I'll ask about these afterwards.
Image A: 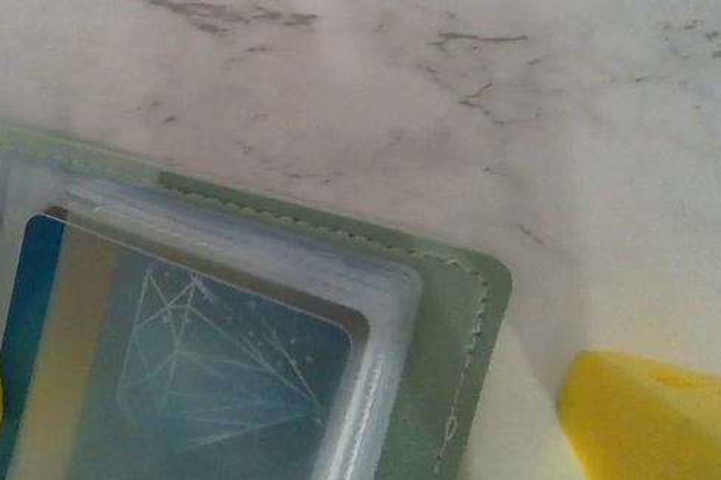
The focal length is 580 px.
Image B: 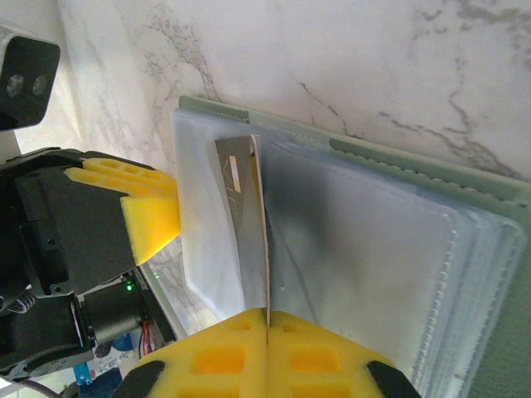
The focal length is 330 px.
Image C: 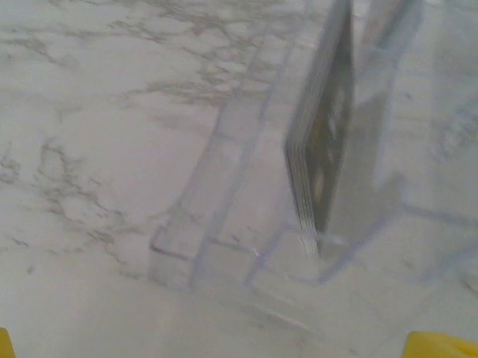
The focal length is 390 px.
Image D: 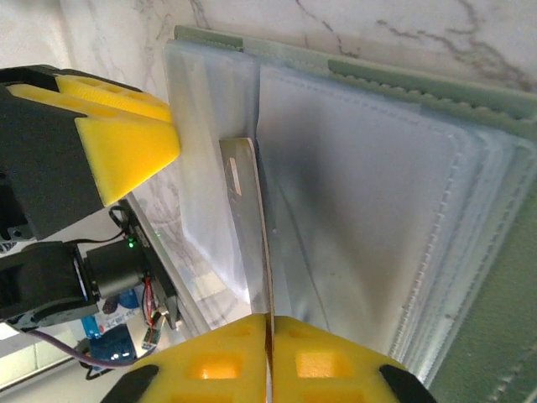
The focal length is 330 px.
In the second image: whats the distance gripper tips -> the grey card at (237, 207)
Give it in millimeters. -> 41 millimeters
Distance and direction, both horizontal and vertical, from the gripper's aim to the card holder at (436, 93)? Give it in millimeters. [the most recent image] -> right by 30 millimeters, up by 65 millimeters
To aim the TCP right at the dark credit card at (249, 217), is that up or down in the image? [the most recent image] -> up
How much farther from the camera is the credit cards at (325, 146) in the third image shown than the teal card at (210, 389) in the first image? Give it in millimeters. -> 45 millimeters
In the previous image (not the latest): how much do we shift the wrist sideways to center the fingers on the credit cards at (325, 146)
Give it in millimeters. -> right by 39 millimeters
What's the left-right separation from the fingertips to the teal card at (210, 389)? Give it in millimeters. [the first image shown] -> left by 12 millimeters
